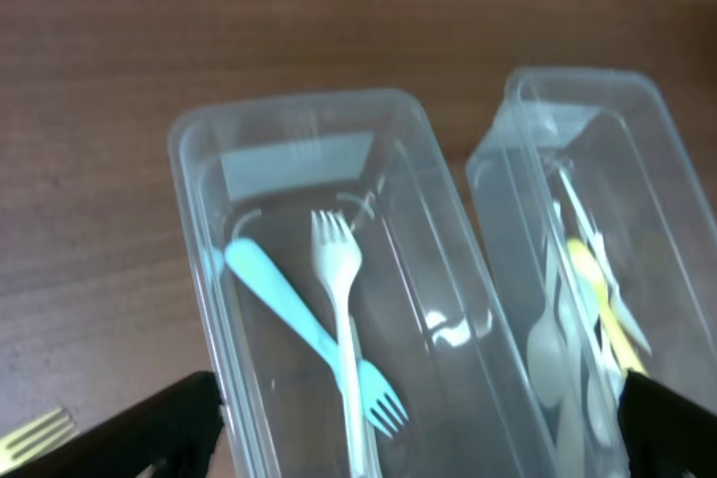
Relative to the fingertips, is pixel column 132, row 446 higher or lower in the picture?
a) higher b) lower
b

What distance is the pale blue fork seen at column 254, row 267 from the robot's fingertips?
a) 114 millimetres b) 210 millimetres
b

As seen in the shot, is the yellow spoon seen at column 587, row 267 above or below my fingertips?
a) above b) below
a

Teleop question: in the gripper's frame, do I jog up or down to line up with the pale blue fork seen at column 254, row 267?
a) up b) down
b

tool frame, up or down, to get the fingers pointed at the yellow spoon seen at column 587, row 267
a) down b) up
a

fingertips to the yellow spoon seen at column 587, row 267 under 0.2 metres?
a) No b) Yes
a

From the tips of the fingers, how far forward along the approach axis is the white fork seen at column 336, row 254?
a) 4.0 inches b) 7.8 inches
b

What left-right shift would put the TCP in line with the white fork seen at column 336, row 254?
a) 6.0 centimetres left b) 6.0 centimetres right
a

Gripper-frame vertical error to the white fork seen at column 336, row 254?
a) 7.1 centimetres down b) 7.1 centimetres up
a

